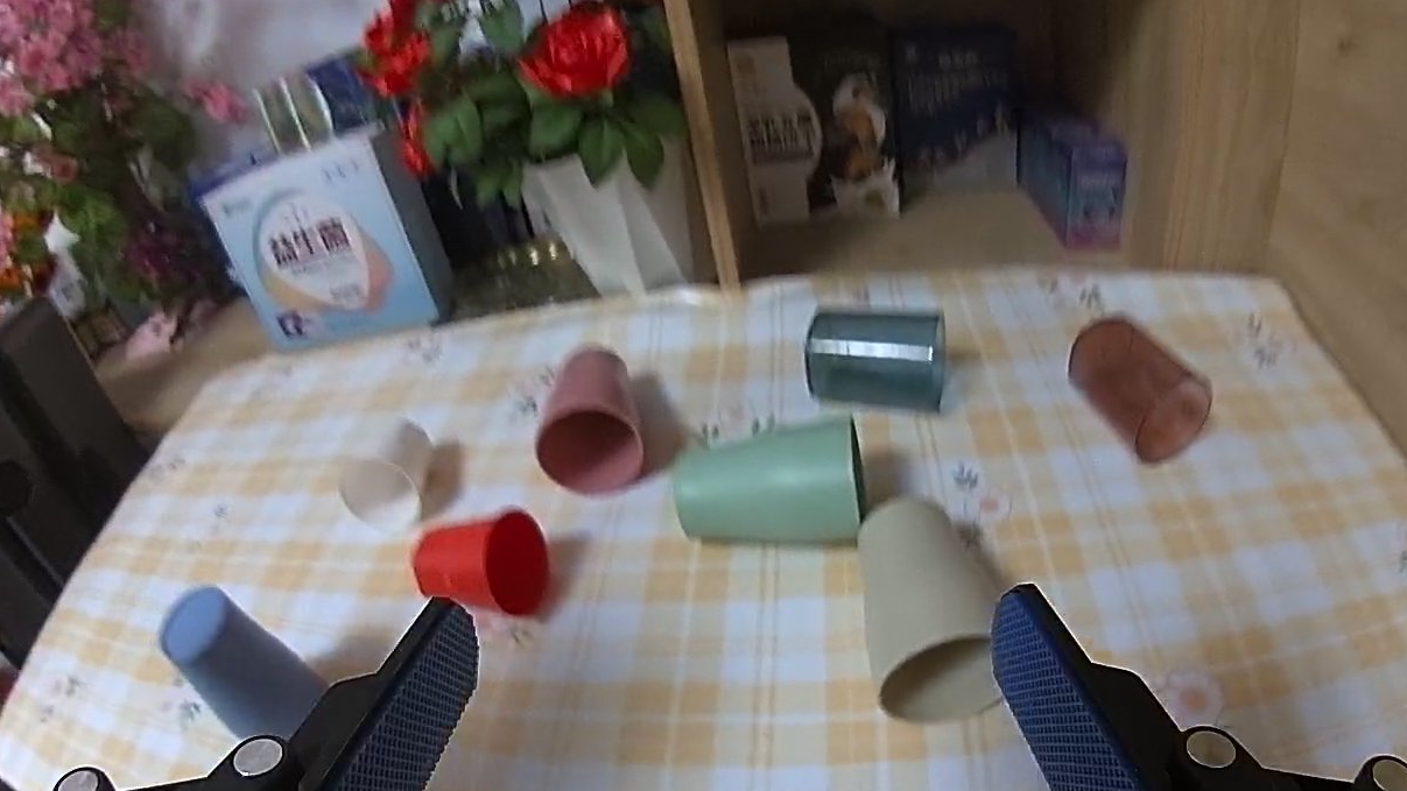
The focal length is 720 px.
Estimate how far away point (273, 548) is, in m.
0.49
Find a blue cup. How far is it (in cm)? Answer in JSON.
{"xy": [237, 666], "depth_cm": 30.2}
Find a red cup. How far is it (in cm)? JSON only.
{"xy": [496, 562], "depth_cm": 39.4}
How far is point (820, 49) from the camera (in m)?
0.68
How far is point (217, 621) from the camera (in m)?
0.30
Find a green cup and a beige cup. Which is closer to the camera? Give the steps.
Green cup: at (781, 482), depth: about 39.0 cm
Beige cup: at (929, 599), depth: about 30.6 cm
Comparison: 30.6 < 39.0
Closer to the camera: beige cup
